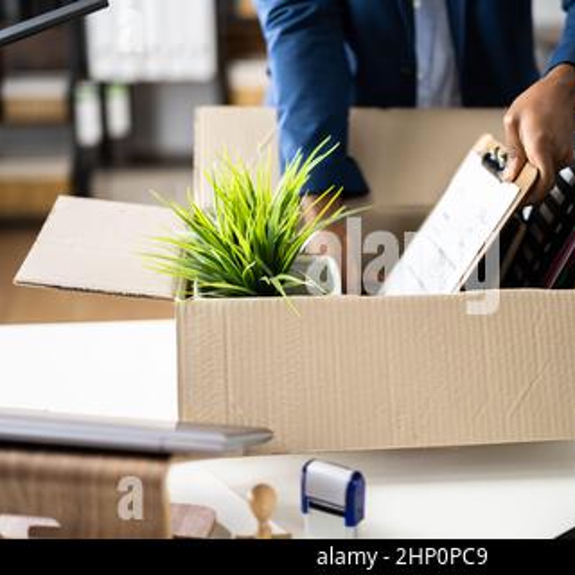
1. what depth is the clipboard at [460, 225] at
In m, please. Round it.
1.75
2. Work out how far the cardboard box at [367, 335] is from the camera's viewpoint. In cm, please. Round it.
157
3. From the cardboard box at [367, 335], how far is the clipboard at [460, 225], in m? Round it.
0.23
